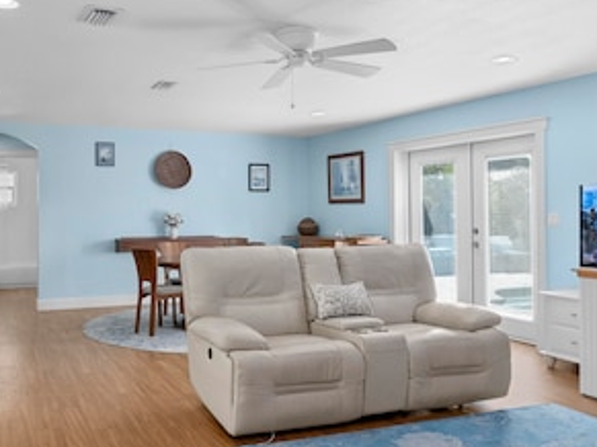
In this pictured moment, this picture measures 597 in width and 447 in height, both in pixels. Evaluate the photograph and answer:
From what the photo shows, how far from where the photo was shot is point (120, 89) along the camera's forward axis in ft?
16.1

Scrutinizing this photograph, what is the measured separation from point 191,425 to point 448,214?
4.20 metres

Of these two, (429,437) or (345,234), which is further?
(345,234)

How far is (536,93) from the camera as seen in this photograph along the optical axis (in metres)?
5.48

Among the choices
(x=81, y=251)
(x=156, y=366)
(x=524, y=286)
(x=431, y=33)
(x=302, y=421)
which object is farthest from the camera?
(x=81, y=251)

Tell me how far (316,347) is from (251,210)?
509cm

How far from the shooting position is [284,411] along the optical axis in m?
3.10

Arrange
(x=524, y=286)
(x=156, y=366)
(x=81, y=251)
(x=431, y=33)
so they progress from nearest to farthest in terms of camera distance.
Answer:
(x=431, y=33)
(x=156, y=366)
(x=524, y=286)
(x=81, y=251)

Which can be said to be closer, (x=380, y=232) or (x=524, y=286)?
(x=524, y=286)

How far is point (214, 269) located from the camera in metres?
3.63

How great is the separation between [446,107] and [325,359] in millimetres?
3957

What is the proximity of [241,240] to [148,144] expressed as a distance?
1.79 metres

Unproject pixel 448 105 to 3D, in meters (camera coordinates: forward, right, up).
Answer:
(6.30, 1.48, 1.22)

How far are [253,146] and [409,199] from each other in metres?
2.38

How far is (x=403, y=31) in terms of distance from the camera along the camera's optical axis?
372cm

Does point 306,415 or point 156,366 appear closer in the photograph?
point 306,415

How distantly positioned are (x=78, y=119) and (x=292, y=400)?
4.72 metres

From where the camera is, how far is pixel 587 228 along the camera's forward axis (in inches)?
173

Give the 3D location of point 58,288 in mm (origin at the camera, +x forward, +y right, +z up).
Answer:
(6798, -3065, -826)

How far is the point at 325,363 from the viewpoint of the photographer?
126 inches

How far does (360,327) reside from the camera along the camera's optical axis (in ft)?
11.9

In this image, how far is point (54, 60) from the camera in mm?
3905

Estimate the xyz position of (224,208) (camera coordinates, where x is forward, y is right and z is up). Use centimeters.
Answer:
(798, -109, 21)
